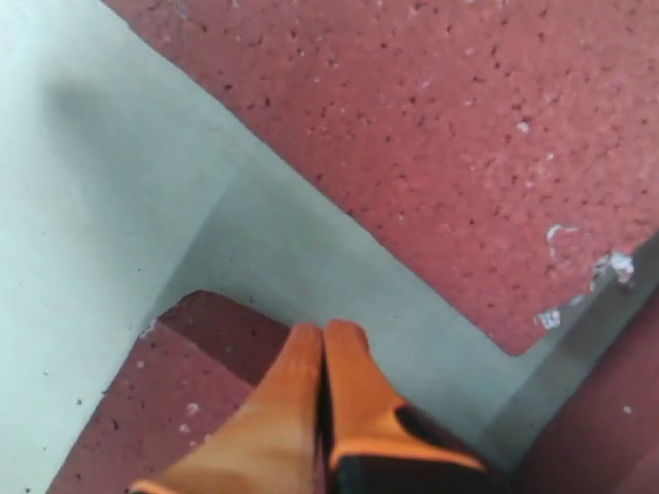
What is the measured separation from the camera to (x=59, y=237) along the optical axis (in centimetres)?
19.9

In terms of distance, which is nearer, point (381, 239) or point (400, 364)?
point (381, 239)

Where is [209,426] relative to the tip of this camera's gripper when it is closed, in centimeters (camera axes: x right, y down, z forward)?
(-3.3, 2.5, 2.5)

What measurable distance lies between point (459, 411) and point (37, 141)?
18.5 cm

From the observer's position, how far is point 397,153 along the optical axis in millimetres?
125

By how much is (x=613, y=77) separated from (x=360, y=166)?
6.0 centimetres

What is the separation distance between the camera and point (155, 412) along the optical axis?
0.148 m

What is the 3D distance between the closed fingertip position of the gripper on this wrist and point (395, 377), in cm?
7.4

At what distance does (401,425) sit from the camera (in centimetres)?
7.6

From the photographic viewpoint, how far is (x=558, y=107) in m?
0.118

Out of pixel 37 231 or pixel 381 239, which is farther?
pixel 37 231

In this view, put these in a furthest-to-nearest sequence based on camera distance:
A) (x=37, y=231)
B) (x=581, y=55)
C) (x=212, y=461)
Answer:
(x=37, y=231) > (x=581, y=55) > (x=212, y=461)

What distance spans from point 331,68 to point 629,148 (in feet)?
0.234

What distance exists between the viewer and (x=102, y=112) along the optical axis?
7.35 inches

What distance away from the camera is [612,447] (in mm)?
141

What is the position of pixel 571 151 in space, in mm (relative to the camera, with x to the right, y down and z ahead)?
(57, -17, 119)

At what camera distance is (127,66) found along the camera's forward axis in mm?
182

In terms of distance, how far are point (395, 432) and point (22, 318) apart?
0.190 m

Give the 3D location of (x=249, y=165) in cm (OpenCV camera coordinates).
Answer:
(-2.8, -2.2, 18.1)

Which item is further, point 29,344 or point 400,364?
point 29,344

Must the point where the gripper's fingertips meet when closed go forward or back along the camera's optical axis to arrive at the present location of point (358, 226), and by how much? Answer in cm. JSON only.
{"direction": "forward", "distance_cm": 5.8}

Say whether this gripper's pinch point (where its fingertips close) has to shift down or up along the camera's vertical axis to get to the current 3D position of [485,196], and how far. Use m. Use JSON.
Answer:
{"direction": "up", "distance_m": 0.039}

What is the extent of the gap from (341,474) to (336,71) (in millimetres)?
91

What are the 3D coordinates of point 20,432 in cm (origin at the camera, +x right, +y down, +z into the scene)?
(-13.2, 8.9, 21.9)

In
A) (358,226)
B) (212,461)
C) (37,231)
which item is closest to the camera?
(212,461)

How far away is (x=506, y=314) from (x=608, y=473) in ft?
0.179

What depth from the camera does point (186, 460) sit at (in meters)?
0.065
